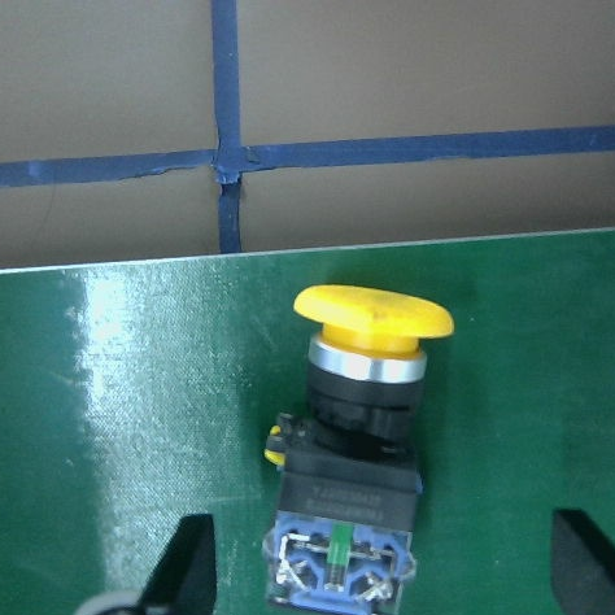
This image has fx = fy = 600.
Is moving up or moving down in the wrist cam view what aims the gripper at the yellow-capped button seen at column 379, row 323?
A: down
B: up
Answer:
B
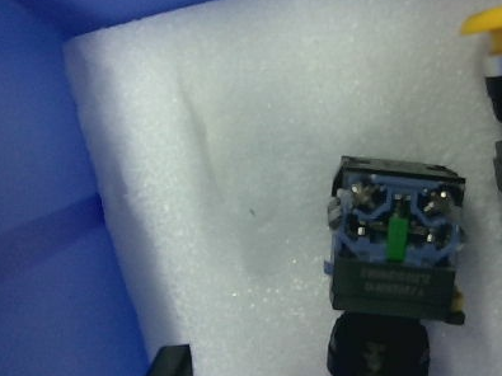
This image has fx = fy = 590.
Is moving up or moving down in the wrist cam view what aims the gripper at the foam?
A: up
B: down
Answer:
A
